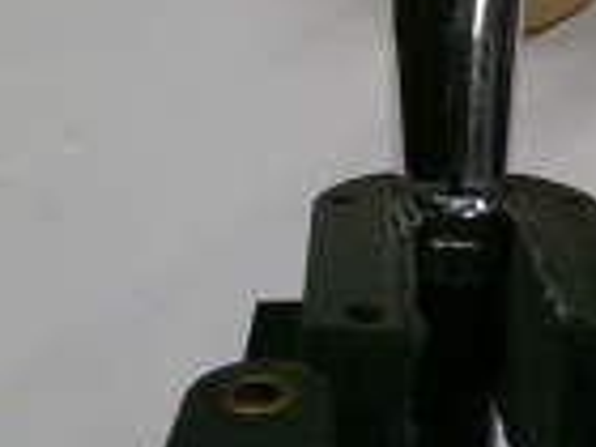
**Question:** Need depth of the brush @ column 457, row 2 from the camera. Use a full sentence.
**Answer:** In camera coordinates, the brush @ column 457, row 2 has a depth of 3.4 inches.

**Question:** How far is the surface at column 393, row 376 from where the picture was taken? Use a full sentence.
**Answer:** Measured from the camera, the surface at column 393, row 376 is 2.9 inches away.

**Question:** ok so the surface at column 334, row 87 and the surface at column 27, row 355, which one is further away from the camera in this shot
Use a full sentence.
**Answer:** Ranking the surface at column 334, row 87 and the surface at column 27, row 355 by depth, the farther comes out as the surface at column 334, row 87.

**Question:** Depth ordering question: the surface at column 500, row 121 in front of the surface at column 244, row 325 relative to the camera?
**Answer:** Yes

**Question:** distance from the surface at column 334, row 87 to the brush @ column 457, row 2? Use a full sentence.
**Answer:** From the surface at column 334, row 87 to the brush @ column 457, row 2 it is 8.4 inches.

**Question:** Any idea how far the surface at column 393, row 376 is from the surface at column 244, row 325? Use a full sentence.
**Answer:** The segment joining the surface at column 393, row 376 and the surface at column 244, row 325 has a length of 6.2 inches.

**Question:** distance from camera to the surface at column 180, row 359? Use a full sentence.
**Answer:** In this image, the depth of the surface at column 180, row 359 is roughly 8.8 inches.

